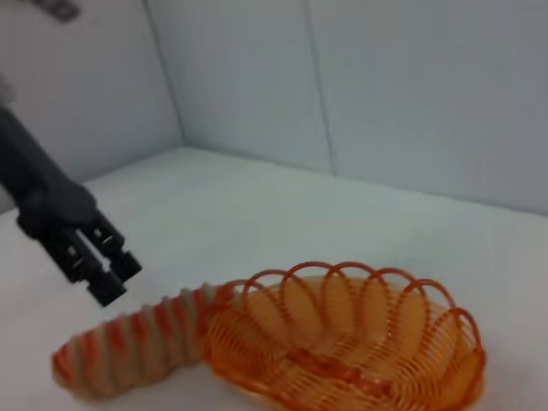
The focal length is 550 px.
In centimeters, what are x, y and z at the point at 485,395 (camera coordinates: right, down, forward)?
(12.7, 11.5, 33.6)

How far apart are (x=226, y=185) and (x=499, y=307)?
1.526 ft

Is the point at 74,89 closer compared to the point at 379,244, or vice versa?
the point at 379,244

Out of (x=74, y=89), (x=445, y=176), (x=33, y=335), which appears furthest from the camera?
(x=74, y=89)

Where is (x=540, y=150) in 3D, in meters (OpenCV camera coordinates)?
(0.235, -0.048, 0.493)

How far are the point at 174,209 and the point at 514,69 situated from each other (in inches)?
17.73

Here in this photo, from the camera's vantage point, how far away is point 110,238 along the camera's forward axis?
41.9 cm

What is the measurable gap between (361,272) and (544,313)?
0.153m

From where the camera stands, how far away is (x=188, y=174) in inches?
34.81

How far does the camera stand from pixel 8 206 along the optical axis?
0.924 meters

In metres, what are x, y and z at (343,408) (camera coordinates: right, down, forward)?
(0.041, 0.120, 0.330)

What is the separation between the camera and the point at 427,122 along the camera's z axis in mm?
576

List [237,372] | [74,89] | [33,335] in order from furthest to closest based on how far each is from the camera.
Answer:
[74,89] > [33,335] > [237,372]

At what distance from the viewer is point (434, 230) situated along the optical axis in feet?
1.773

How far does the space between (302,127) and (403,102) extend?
18.7 centimetres

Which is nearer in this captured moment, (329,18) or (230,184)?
(329,18)

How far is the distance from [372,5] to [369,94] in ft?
0.316

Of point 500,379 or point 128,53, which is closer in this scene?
point 500,379

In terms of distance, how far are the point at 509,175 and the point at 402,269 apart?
0.145 metres

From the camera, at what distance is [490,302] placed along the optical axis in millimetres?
419

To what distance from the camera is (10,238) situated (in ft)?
2.540

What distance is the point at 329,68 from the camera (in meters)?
0.655

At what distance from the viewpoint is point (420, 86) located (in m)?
0.563
